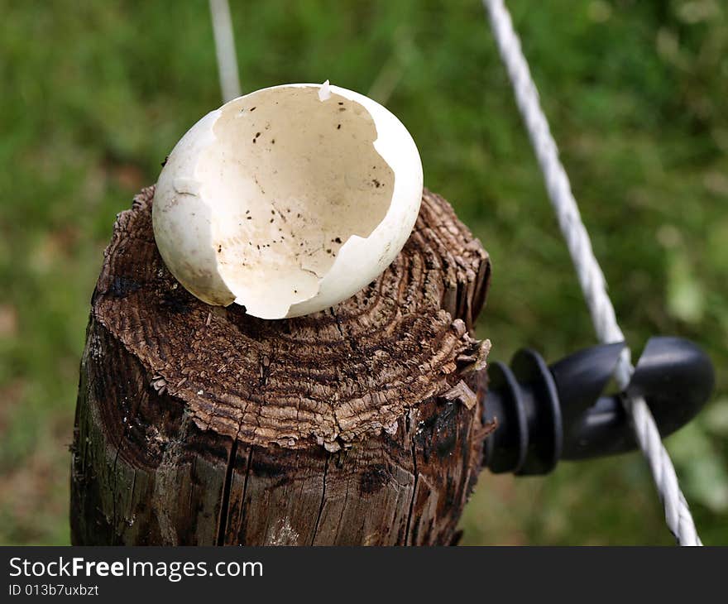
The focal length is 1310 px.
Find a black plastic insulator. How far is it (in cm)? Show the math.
Pixel: (581, 406)
Opposite edges: (487, 438), (712, 370)
Apparent size = √((712 − 487)² + (438 − 370)²) = 235 px
Actual size ≈ 6.4 cm
Depth = focal length × actual size / apparent size = 1310 × 6.4 / 235 = 35.7 cm
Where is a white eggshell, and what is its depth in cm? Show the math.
Pixel: (286, 198)
Opposite edges: (157, 246), (415, 151)
Apparent size = √((415 − 157)² + (246 − 151)²) = 275 px
Actual size ≈ 6.8 cm
Depth = focal length × actual size / apparent size = 1310 × 6.8 / 275 = 32.4 cm
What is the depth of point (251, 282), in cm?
31.9
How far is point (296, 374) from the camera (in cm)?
30.0
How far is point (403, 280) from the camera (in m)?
0.33
